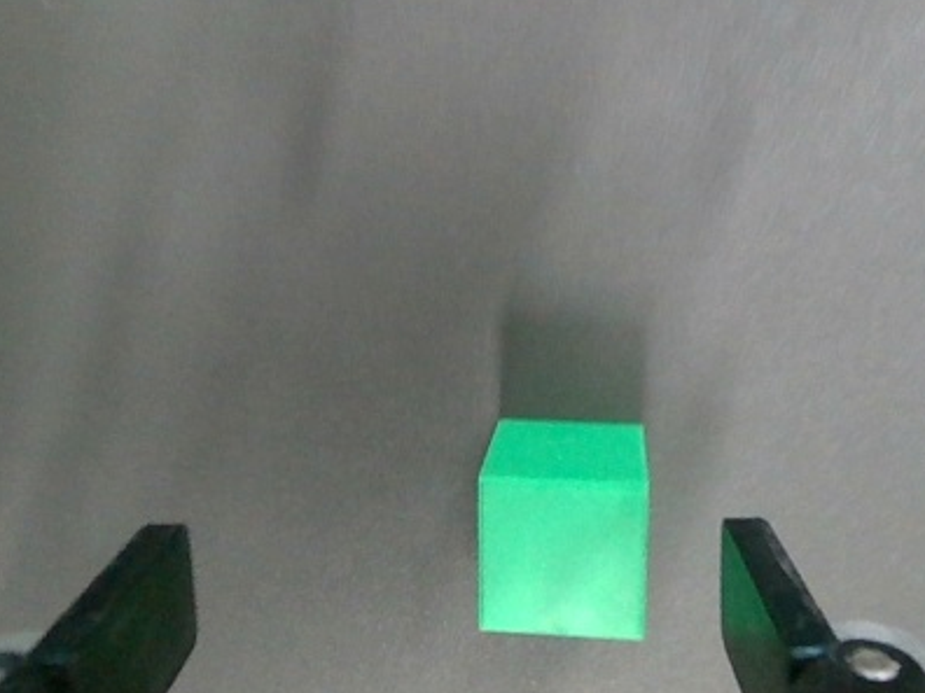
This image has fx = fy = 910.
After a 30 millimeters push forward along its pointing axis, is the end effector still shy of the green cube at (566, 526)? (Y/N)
N.
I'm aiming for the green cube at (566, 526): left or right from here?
Right.
